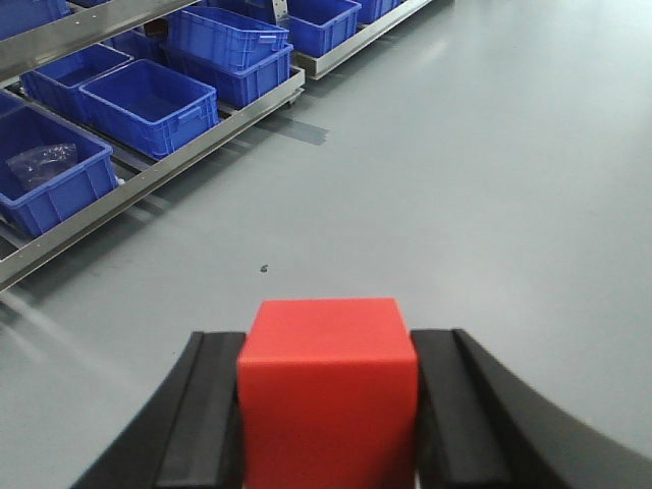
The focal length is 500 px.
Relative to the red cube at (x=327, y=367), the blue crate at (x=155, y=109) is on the left in the image.
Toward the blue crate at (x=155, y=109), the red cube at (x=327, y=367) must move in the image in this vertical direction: up.
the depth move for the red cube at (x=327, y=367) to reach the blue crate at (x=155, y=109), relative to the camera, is farther
